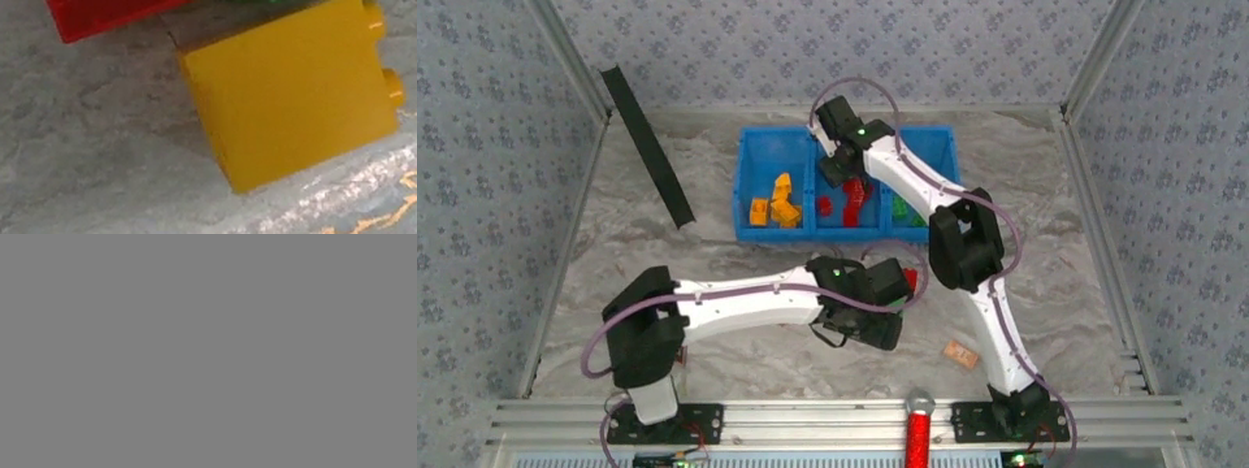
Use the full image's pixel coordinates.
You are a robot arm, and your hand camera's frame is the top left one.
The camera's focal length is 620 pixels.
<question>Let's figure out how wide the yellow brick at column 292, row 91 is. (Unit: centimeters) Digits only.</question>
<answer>4.0</answer>
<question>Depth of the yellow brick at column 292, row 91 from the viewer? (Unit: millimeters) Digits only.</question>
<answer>127</answer>
